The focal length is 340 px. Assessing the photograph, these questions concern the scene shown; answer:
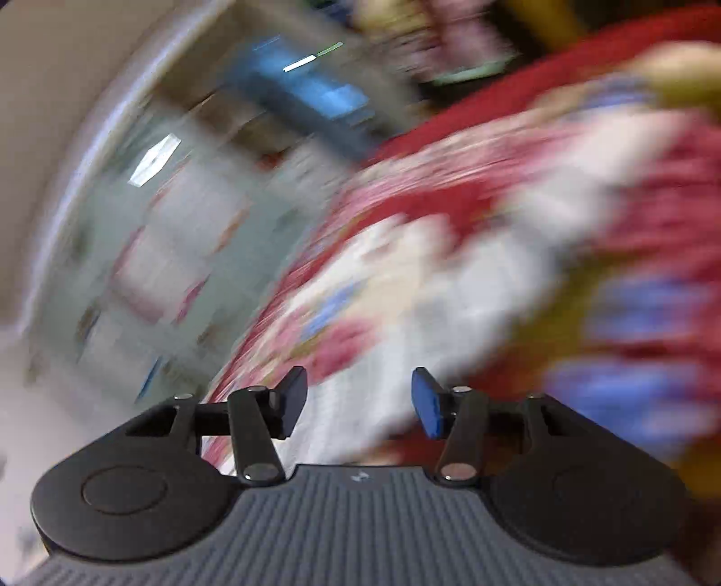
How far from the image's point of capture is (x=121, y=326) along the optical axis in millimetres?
2022

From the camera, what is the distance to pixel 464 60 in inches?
39.59

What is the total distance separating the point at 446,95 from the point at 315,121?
2318 mm

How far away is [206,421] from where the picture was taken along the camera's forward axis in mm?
82

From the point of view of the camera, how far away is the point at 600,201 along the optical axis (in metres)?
0.149

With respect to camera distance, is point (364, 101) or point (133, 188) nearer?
point (133, 188)

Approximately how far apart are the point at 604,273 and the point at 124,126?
2.710 meters

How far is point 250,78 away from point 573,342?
138.88 inches

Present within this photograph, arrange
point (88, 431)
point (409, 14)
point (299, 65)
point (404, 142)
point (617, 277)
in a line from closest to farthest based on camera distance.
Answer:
1. point (617, 277)
2. point (404, 142)
3. point (409, 14)
4. point (88, 431)
5. point (299, 65)

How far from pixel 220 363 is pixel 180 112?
1.859m

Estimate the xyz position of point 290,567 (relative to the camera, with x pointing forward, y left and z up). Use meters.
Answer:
(0.033, 0.009, -0.036)

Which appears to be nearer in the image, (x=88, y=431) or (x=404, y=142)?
(x=404, y=142)

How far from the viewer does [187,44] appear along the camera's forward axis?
171.8 centimetres

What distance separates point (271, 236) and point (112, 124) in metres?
1.539

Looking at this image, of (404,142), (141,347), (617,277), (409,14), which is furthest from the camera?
(141,347)

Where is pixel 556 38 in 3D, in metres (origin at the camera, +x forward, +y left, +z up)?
(0.700, -0.620, 0.815)

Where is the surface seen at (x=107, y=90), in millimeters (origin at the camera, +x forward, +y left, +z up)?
(1599, 1902, 1521)

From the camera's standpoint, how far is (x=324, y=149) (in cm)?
214.8

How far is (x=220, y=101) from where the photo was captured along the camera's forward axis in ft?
7.070

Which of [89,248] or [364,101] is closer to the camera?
[89,248]

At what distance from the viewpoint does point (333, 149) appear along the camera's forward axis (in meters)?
2.158

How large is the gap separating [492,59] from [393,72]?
4.449 feet

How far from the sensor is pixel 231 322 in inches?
88.42
